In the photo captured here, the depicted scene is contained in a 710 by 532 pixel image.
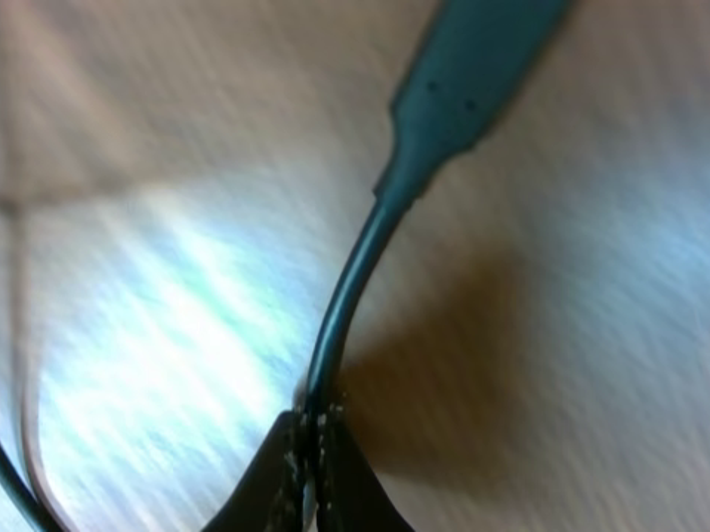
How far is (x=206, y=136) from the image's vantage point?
3.19 inches

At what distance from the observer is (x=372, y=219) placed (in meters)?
0.081

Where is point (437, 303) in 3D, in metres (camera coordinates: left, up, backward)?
(-0.014, -0.006, -0.083)

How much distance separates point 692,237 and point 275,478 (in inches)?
2.70

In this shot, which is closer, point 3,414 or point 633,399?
point 633,399

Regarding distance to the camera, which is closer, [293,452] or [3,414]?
[293,452]

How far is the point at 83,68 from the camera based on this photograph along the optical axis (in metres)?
0.082

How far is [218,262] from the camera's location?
88 millimetres

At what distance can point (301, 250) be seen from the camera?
8.4 centimetres

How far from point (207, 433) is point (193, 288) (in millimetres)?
33

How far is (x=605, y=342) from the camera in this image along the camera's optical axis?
0.079 meters

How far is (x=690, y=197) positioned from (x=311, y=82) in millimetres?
57

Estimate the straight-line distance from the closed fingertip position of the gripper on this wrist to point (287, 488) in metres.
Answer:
0.030

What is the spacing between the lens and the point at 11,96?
86 mm

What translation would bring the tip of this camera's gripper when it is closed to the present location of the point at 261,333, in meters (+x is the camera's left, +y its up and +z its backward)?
(0.009, 0.021, 0.004)

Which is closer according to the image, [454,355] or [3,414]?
[454,355]

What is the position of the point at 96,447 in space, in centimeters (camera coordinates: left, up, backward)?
(6.0, -4.2, -10.7)

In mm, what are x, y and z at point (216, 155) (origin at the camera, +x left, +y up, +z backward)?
(24, 19, -82)

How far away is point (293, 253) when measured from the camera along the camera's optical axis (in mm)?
85

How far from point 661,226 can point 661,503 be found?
48 mm

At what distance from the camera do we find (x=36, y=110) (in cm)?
8.5

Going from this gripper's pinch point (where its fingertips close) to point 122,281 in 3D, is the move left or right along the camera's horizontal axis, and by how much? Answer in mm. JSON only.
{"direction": "left", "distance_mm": 38}

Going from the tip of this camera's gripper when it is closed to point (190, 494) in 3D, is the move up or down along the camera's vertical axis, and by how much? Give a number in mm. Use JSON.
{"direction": "down", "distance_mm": 18}

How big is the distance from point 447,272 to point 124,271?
0.062 meters

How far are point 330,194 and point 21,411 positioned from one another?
9.5cm
